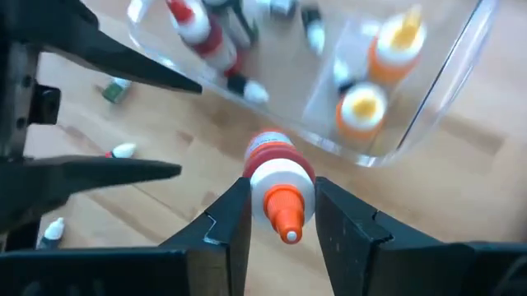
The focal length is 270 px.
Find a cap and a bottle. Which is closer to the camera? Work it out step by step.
Cap: pixel (284, 200), depth ≈ 9.8 cm
Bottle: pixel (203, 37), depth ≈ 22.2 cm
Depths: 9.8 < 22.2
Closer: cap
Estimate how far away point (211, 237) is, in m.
0.062
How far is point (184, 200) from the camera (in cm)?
30.4
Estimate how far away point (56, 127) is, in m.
0.361
